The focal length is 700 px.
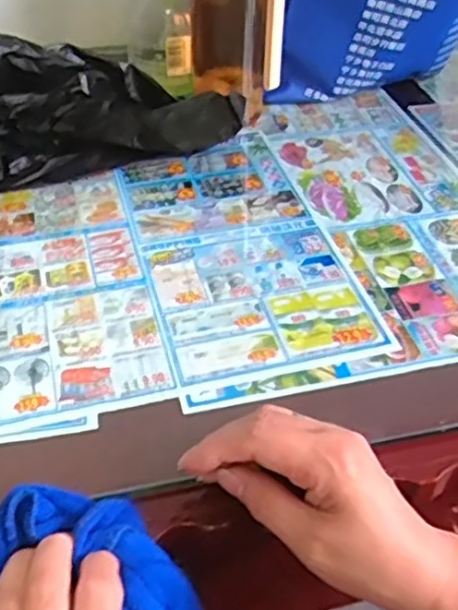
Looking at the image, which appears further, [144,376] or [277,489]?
[144,376]

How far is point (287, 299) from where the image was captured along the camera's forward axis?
49.4cm

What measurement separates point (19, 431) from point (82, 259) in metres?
0.15

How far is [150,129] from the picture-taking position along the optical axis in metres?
0.59

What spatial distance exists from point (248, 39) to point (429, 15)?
0.557ft

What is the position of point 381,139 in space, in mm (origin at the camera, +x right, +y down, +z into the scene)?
(145, -157, 651)

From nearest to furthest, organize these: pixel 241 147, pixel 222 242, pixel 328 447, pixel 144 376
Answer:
pixel 328 447 → pixel 144 376 → pixel 222 242 → pixel 241 147

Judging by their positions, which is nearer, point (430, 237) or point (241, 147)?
point (430, 237)

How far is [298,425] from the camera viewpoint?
1.155ft

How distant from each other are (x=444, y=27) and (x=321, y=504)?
1.656 ft

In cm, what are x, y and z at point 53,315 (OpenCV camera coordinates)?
(-12.0, 0.6, 48.0)

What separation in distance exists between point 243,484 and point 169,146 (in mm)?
326

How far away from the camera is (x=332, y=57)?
0.66m

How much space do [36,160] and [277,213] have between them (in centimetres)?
22.1

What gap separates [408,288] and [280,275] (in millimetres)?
93

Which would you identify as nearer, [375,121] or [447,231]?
[447,231]

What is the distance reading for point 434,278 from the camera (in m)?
0.51

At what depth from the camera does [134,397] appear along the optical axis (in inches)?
16.96

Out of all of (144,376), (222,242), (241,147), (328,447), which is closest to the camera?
(328,447)

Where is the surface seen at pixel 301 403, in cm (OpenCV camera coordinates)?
(4.4, 5.9, 43.0)

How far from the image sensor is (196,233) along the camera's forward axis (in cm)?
54.5

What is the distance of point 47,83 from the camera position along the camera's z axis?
0.62 metres

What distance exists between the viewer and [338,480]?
1.089 feet
